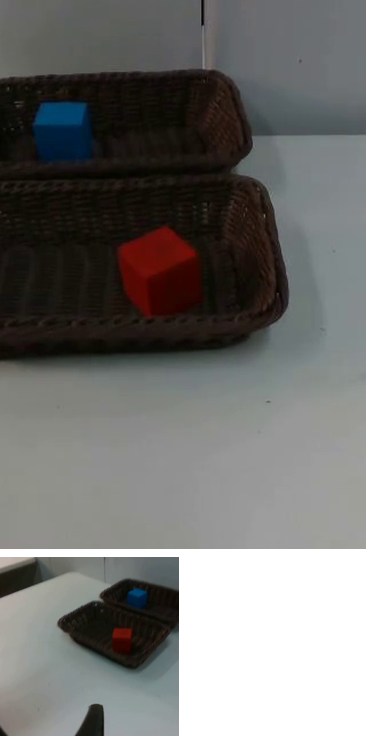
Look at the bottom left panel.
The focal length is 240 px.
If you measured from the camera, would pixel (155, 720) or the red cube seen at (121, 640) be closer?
pixel (155, 720)
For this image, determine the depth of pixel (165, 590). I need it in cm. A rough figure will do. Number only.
84
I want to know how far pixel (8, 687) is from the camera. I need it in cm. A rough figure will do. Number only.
60
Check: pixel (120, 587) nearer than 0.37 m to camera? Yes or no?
No.
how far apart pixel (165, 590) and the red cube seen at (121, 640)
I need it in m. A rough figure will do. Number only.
0.32
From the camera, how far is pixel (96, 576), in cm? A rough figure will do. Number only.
111
